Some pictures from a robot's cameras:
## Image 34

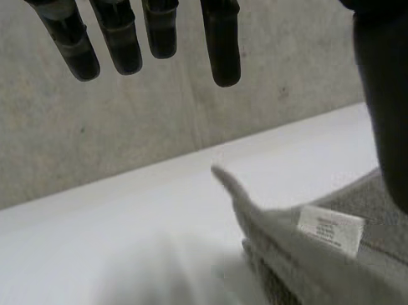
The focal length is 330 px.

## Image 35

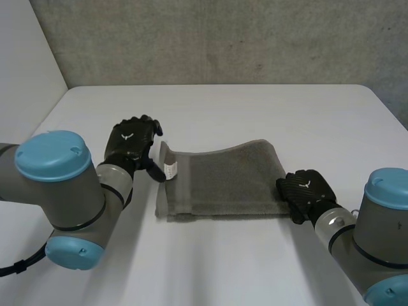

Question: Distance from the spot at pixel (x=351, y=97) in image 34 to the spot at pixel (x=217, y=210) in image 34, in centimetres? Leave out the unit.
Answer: 56.9

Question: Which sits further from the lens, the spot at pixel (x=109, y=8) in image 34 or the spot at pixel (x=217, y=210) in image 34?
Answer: spot at pixel (x=217, y=210) in image 34

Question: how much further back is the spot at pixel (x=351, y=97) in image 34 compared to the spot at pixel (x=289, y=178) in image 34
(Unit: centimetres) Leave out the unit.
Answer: 37.1

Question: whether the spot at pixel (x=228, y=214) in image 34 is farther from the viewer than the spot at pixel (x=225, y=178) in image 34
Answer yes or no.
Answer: no

